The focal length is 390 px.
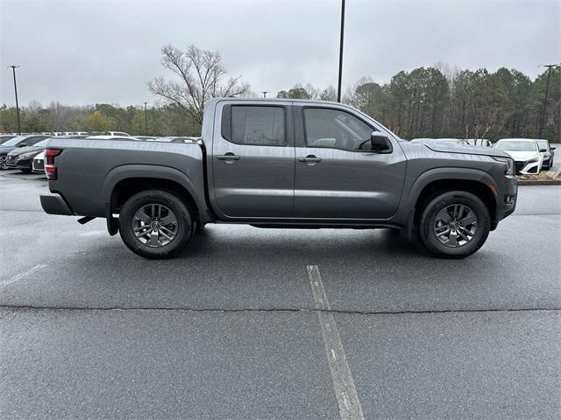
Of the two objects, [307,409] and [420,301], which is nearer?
[307,409]

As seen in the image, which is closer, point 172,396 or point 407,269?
point 172,396

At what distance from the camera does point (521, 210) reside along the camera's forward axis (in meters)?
8.62

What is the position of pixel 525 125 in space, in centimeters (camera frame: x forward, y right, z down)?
(6944, 4399, -1519)

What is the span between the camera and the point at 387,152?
4.70 m

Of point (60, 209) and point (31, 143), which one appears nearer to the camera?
point (60, 209)

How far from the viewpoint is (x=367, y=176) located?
185 inches

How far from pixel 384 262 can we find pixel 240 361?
105 inches

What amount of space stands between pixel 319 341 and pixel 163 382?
118 cm

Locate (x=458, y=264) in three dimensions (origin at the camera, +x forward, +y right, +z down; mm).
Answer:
(4793, 2211, 679)

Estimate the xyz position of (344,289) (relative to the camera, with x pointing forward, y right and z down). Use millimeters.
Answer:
(4020, 660, 824)

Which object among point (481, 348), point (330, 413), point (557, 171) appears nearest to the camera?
point (330, 413)

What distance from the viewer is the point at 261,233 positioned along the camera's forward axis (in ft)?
20.8

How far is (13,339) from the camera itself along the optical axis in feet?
9.96

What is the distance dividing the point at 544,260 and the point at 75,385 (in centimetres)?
536

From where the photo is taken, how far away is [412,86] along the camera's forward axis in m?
66.8

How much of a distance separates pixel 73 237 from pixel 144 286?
2691 millimetres

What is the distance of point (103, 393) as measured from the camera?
2.40 metres

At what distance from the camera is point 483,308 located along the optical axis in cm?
360

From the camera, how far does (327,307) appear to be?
3.60 metres

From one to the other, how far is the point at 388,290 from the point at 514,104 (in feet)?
247

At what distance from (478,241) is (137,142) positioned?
4451 mm

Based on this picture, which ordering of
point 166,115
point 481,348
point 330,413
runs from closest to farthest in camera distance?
point 330,413 → point 481,348 → point 166,115
